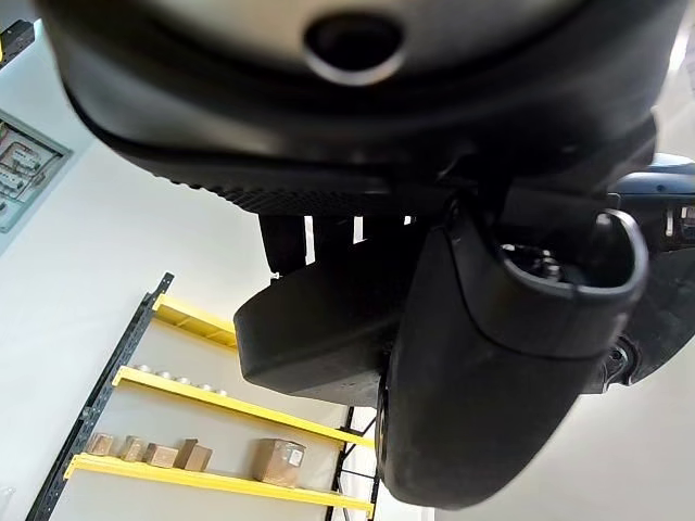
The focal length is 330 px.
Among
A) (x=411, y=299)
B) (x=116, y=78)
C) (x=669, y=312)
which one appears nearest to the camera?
(x=116, y=78)

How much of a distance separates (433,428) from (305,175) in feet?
0.21

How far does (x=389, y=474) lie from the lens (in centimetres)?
10.0

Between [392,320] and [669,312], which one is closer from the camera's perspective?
[392,320]

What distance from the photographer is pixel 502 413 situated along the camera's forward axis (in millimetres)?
71

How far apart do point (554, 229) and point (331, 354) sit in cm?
6.9

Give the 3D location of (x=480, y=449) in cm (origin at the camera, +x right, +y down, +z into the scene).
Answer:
(2.9, 4.1, 7.8)

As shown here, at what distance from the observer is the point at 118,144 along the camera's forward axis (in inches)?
2.39

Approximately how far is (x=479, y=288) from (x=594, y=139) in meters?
0.03

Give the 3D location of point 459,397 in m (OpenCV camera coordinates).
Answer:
(0.022, 0.026, 0.071)

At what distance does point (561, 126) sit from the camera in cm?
5.0

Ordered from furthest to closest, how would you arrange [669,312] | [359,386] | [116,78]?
[669,312]
[359,386]
[116,78]

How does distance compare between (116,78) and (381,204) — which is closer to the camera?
(116,78)

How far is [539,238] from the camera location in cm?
6.2

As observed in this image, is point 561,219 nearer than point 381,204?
Yes

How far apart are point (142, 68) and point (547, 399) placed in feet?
0.30

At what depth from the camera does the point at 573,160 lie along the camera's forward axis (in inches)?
2.16

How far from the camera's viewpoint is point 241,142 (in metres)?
0.06

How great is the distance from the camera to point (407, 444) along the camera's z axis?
0.282ft

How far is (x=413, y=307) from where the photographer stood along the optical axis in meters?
0.08

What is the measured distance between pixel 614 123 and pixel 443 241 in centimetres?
3.3

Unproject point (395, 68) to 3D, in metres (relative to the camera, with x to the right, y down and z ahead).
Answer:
(0.005, -0.030, 0.048)

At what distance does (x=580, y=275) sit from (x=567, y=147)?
24 millimetres
